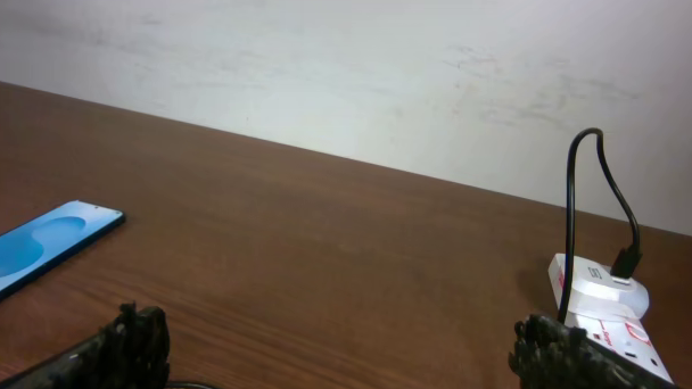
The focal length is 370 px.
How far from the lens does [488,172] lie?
59.4 cm

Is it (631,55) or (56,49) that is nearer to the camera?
(631,55)

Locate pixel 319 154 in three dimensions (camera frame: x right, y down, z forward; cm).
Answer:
(-4.6, -7.1, 65.1)

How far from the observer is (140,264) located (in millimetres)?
357

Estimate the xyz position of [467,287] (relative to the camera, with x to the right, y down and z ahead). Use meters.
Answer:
(0.127, 0.097, 0.386)

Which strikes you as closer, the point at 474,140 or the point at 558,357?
the point at 558,357

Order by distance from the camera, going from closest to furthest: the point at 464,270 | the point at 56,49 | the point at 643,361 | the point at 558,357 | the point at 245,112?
the point at 558,357 → the point at 643,361 → the point at 464,270 → the point at 245,112 → the point at 56,49

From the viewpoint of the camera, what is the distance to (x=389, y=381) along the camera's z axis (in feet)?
0.915

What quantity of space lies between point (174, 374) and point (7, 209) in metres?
0.311

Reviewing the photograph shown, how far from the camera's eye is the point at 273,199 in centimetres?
49.7

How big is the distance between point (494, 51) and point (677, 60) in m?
0.223

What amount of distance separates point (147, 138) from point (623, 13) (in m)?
0.722

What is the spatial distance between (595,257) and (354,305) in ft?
1.099

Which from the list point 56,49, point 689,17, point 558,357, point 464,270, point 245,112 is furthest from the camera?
point 56,49

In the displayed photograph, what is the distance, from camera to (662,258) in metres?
0.487

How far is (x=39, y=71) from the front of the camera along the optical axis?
75.3 cm

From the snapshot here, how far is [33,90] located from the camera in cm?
76.9

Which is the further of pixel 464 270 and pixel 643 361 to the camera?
pixel 464 270

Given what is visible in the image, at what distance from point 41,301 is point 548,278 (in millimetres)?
494

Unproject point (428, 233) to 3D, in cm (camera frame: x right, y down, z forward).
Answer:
(10.5, 5.0, 46.8)

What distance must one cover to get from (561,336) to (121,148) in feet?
2.128

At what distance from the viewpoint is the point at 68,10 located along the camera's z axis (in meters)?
0.676

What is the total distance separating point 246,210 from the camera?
464mm
